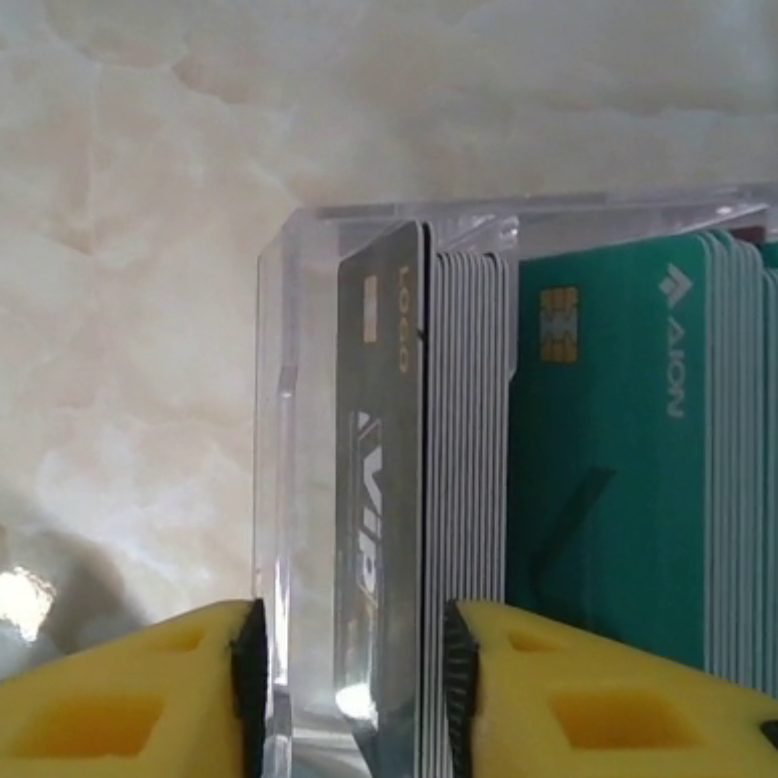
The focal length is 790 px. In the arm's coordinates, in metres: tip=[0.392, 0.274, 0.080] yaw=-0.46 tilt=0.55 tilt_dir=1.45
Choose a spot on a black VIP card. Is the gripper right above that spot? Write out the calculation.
Black VIP card: pixel (378, 455)
Going straight down, the gripper lands at: (381, 603)
Offset right in the image ≈ -0.003 m
Offset up in the image ≈ 0.020 m
Image right, in the arm's axes = (cos(yaw), sin(yaw)) = (cos(-0.46), sin(-0.46)) = (0.896, -0.444)
Image up, in the arm's axes = (-sin(yaw), cos(yaw)) = (0.444, 0.896)
Move = offset right × image right + offset up × image up = -0.003 × (0.896, -0.444) + 0.020 × (0.444, 0.896) = (0.006, 0.019) m
New position = tip + move = (0.392, 0.274) + (0.006, 0.019) = (0.398, 0.293) m
Length of the move = √(0.006² + 0.019²) = 0.01992 m
Lined up (within 0.02 m)? 0.01992 < 0.02, so yes
